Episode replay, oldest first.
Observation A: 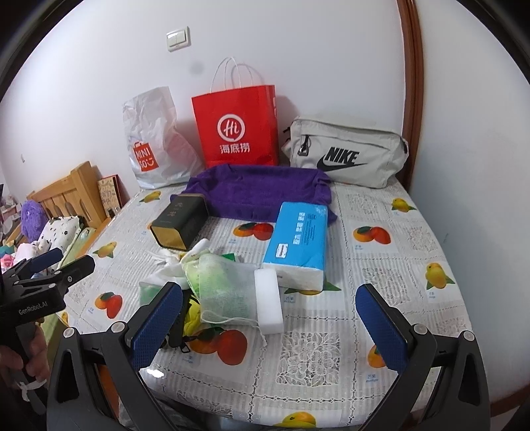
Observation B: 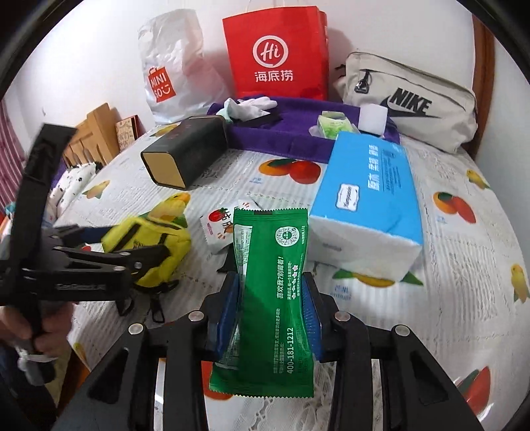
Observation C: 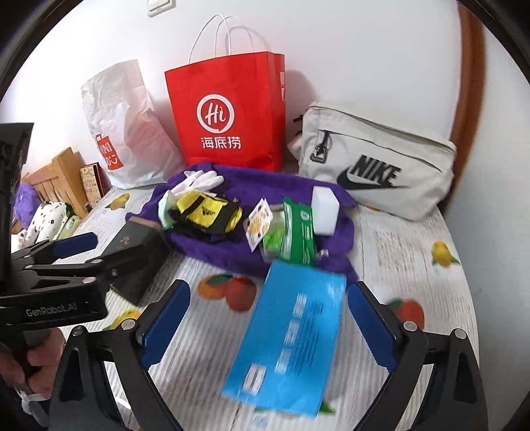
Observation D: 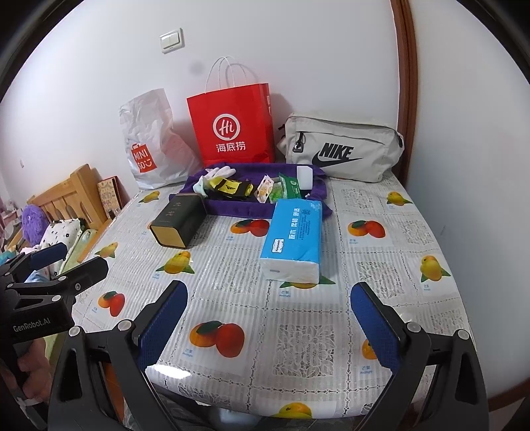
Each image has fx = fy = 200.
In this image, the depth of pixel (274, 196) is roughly forty-seven centimetres.
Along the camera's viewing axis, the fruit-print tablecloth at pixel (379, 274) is thirty-one centimetres out.
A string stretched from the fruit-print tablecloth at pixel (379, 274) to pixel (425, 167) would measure forty-nine centimetres.
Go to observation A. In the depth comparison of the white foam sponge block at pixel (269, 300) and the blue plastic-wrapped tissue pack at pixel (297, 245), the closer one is the white foam sponge block.
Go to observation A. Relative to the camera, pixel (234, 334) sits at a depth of twenty-five centimetres.
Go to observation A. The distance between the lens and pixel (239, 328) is twenty-six centimetres.
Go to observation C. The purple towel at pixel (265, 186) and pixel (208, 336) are thirty centimetres apart.
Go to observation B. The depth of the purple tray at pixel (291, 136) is twenty-seven centimetres.
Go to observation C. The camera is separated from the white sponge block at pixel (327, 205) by twenty-eight centimetres.
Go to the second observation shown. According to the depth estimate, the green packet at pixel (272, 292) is eleven centimetres from the camera.
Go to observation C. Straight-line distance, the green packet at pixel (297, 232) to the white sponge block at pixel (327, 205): six centimetres.
